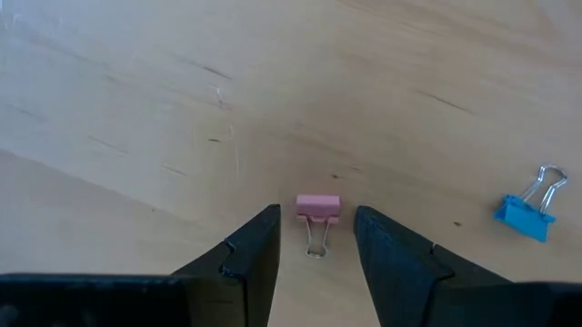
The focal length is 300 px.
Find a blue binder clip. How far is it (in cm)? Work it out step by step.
Position in the image: (528, 218)
Endpoints: (518, 230), (551, 164)
Size in pixels = sqrt((551 - 518)**2 + (230 - 164)**2) = 74 px
Real size ~ 2.4 cm
Depth = focal length * real size / size in pixels = 300 * 2.4 / 74 = 9.7 cm
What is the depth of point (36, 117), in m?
0.113
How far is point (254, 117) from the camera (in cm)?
10.3
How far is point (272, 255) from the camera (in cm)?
7.7
